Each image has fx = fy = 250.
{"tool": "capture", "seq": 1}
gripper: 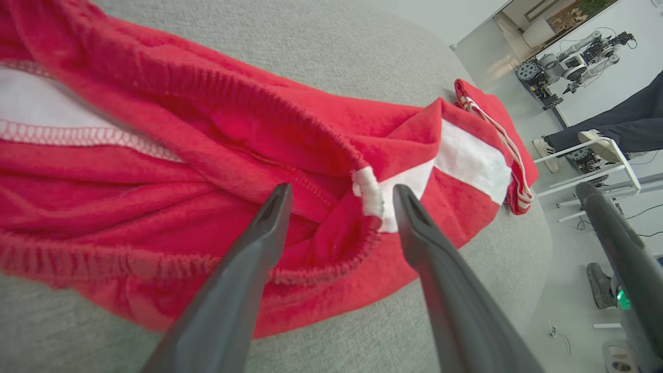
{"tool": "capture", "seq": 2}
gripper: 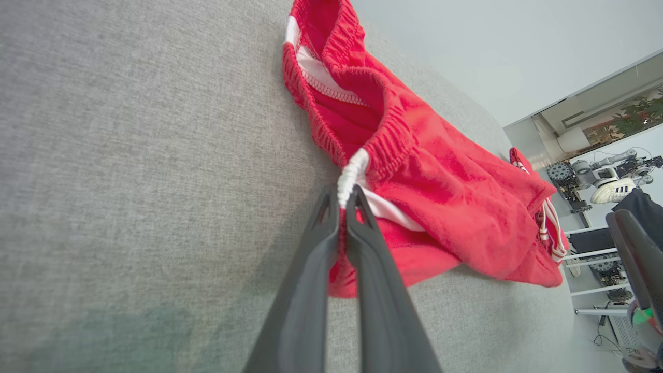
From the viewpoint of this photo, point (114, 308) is 8.0 centimeters away.
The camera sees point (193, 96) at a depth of 12.1 centimeters.
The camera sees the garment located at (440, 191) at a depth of 16.7 centimeters.
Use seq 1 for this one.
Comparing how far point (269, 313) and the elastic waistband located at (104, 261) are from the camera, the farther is point (269, 313).
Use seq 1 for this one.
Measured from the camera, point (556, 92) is 277.2 centimeters away.
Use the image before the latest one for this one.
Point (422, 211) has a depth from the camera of 8.7 centimeters.
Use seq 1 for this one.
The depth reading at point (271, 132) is 11.7 centimeters.
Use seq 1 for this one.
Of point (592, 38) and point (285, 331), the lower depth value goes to point (285, 331).
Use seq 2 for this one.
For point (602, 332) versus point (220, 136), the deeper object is point (602, 332).
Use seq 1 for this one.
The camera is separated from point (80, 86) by 9.2 centimeters.
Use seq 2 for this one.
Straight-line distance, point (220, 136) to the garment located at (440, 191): 13.7 centimeters.
